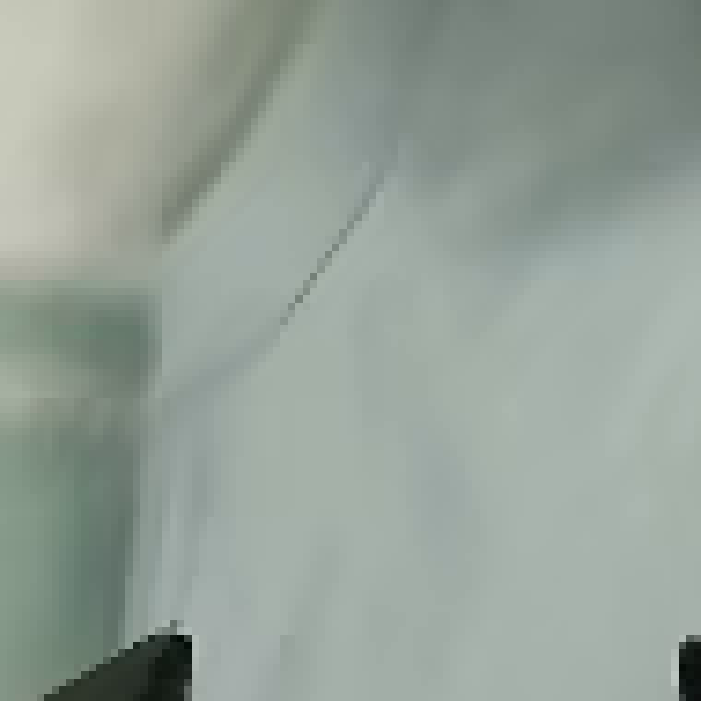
The point at (x=424, y=121) sits 30.4 centimetres from the camera.
The point at (x=232, y=47) appears at a camera distance of 28.3 centimetres.
The real-world distance between the point at (x=424, y=121) and the point at (x=232, y=47) is approximately 3.8 centimetres.
